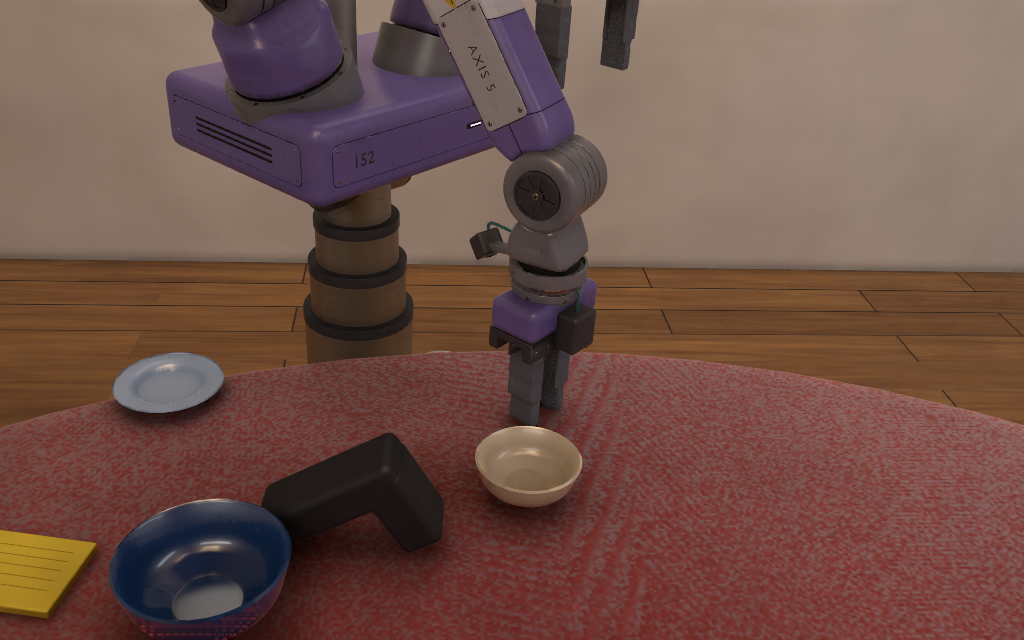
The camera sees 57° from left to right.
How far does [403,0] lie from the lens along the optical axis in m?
1.24

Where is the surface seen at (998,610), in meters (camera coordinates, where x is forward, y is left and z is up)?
(0.720, -0.370, -0.221)

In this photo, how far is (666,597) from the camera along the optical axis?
71.1cm

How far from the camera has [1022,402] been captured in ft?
7.68

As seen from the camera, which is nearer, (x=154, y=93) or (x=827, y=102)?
(x=154, y=93)

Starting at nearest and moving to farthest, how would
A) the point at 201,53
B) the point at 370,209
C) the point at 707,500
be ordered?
the point at 707,500 → the point at 370,209 → the point at 201,53

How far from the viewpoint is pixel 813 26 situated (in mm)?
2536

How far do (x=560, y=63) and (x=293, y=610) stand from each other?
0.51 meters

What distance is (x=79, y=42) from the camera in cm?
239.6

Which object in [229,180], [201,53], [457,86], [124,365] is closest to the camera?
[457,86]

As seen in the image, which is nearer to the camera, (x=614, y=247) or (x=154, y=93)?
(x=154, y=93)

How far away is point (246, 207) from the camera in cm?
265.8

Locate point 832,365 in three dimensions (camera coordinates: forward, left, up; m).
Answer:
(2.439, -0.826, -0.117)

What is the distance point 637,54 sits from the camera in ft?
8.31

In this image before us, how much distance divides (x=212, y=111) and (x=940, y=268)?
249.0cm

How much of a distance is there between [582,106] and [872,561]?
2.00 m

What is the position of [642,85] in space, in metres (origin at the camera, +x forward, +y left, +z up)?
(2.578, -0.356, 0.639)

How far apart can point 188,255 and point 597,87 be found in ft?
4.11

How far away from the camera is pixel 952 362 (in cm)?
248.7

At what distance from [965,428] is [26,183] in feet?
8.06

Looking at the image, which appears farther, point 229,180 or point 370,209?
point 229,180

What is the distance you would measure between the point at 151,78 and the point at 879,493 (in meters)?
2.20

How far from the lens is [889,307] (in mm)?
2734
